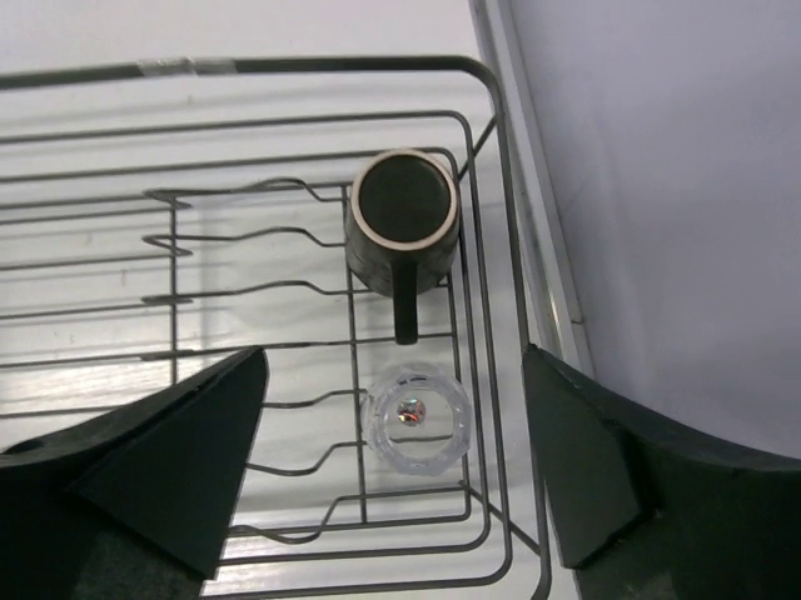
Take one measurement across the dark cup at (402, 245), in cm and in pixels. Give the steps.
Actual size ~ 10.3 cm
Opposite edges: (402, 150), (402, 344)
Size in the image = 344 - 150 = 194 px
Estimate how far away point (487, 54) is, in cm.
36.3
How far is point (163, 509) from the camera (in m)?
0.091
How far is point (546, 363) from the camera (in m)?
0.130
